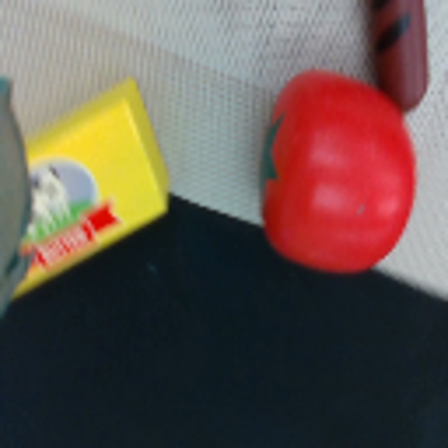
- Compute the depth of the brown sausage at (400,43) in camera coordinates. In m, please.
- It's roughly 0.156 meters from the lens.
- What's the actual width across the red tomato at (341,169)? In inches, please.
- About 2.0 inches across.
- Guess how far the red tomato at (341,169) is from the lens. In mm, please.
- 145 millimeters from the camera.
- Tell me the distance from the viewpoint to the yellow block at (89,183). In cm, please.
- Approximately 16.6 centimeters.
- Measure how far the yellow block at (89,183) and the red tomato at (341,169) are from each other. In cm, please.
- My estimate is 9.4 centimeters.
